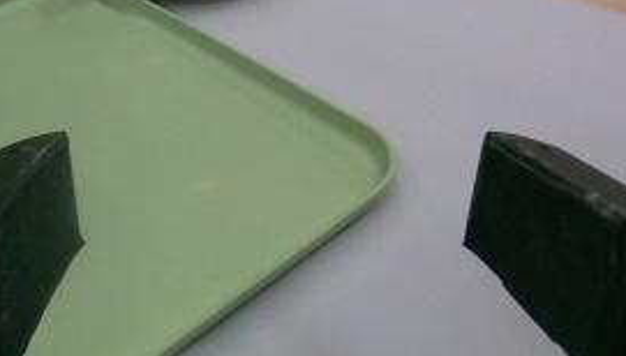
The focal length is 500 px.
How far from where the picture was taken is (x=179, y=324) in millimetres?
187

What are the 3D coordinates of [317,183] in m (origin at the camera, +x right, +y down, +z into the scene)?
(0.001, 0.003, 0.243)

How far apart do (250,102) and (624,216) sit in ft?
0.77

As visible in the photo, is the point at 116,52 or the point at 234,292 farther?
the point at 116,52

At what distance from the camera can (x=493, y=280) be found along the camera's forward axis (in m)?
0.21

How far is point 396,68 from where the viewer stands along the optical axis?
0.33 meters

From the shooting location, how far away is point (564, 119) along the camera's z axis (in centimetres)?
28.5

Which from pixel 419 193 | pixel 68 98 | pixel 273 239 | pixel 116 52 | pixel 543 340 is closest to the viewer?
pixel 543 340

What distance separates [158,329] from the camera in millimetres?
185

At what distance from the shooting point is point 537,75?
31.6cm

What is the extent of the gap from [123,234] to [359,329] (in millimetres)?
110

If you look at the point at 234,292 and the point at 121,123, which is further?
the point at 121,123

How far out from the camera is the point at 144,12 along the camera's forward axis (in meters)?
0.37

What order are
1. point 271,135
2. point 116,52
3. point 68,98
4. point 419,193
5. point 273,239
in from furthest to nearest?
point 116,52 > point 68,98 > point 271,135 > point 419,193 > point 273,239

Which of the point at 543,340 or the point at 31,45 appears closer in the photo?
the point at 543,340

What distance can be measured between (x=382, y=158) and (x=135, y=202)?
0.12m

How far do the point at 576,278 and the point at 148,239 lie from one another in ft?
0.58

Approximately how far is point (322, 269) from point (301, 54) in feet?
0.58

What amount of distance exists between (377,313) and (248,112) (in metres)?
0.14

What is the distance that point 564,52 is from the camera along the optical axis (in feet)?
1.10

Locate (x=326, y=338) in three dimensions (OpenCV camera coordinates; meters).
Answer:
(0.004, 0.059, 0.187)

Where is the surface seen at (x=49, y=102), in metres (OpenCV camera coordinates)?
(-0.164, -0.047, 0.293)

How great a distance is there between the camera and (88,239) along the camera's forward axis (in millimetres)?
216
